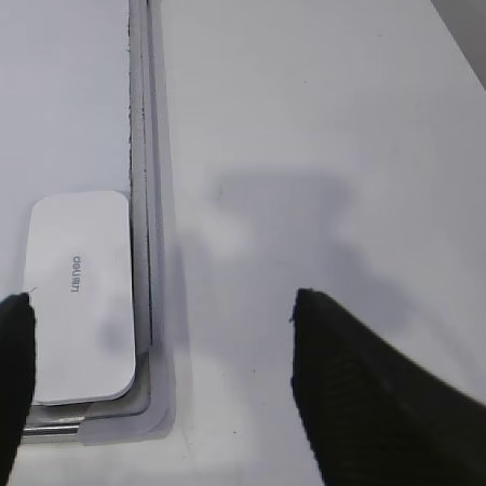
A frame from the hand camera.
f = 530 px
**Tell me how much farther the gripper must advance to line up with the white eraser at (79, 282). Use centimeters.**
15.2

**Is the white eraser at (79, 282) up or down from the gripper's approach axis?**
down

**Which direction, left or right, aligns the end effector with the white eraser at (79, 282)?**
left

